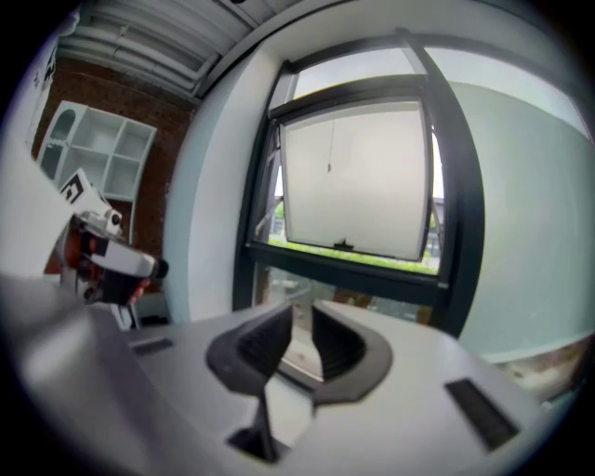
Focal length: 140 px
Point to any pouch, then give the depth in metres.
Not found.
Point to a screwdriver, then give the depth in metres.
Not in the image.
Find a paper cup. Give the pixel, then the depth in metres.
Not in view.
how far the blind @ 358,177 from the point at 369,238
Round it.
About 0.32 m.
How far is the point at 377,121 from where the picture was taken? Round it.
About 0.52 m.
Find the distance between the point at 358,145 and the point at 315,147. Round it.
About 0.24 m.
